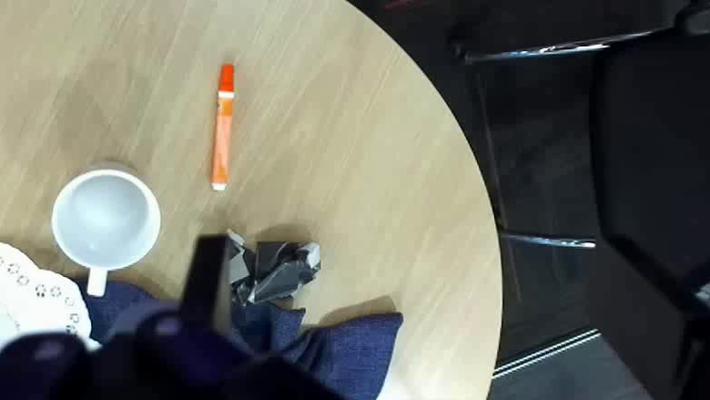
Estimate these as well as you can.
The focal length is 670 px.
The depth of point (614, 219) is 128.3 centimetres.
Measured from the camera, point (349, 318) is 81.2 centimetres away.
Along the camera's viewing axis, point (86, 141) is 64.6 centimetres out.
